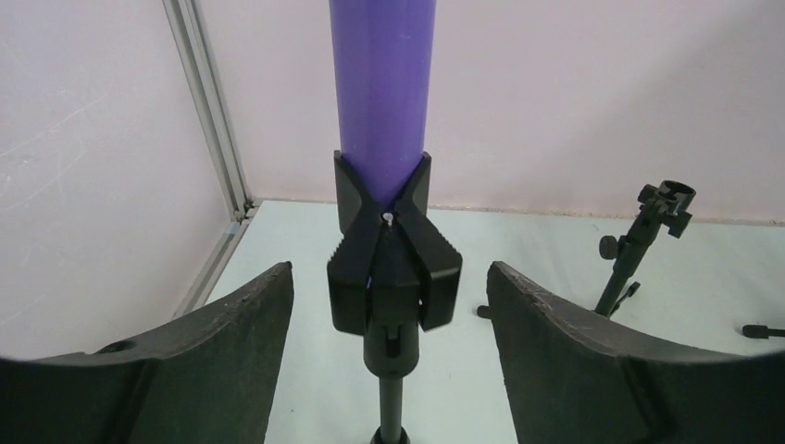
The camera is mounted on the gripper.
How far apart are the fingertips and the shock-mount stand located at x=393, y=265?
3.3 centimetres
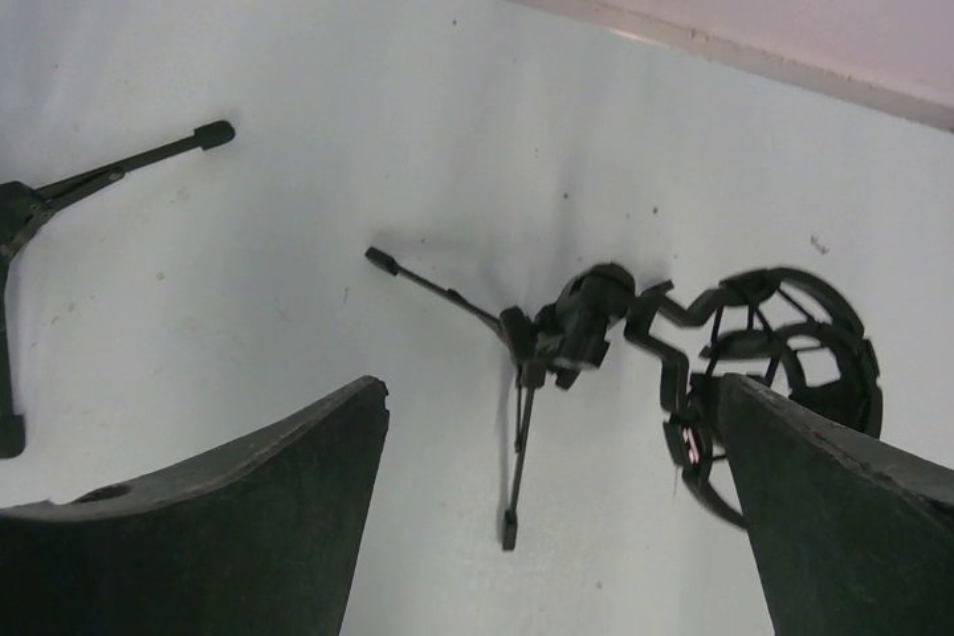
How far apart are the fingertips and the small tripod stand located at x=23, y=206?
31.8 centimetres
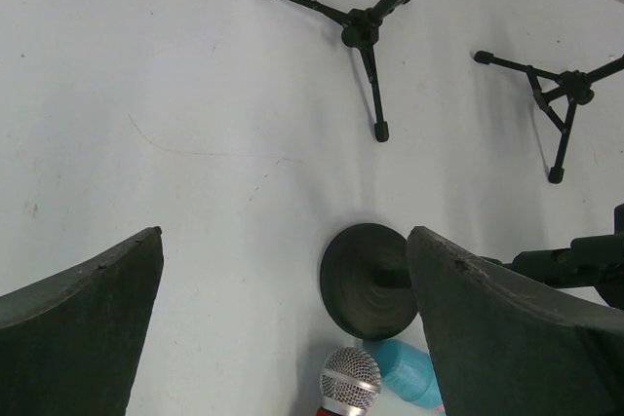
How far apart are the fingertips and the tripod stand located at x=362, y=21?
35.0 centimetres
